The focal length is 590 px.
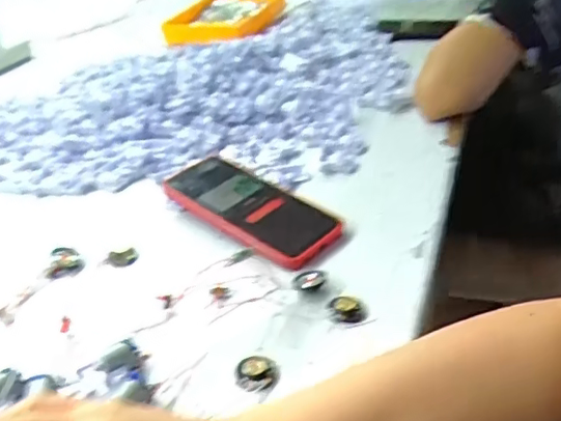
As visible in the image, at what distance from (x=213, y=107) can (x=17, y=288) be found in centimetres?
31.6

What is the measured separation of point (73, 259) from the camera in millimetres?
493

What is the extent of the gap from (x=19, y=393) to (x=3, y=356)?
5.7 centimetres

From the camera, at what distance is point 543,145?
799 millimetres

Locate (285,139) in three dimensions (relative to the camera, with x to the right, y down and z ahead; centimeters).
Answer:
(0.5, -7.6, 63.9)

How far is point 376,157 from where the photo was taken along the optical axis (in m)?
0.618

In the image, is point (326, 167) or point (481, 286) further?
point (481, 286)

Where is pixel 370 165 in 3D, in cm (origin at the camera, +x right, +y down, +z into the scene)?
(9.1, -4.6, 60.8)

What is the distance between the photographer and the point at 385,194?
57.3 centimetres

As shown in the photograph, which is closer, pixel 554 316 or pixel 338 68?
pixel 554 316

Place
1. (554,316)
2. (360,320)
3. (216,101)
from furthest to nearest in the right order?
1. (216,101)
2. (360,320)
3. (554,316)

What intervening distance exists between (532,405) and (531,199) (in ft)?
1.938

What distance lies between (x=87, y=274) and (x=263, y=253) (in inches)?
5.82

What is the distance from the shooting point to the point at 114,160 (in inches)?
24.62

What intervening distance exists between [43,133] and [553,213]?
2.357 ft

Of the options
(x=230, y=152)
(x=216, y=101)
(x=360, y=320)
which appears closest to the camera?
(x=360, y=320)

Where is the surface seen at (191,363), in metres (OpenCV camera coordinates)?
(-0.060, 0.102, 0.395)

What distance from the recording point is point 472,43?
0.669m

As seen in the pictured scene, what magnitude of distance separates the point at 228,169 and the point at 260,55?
0.308 m

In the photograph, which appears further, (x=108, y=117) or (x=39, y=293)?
(x=108, y=117)

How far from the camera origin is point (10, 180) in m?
0.603

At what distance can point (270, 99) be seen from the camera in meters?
0.694

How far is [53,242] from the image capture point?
1.675 ft
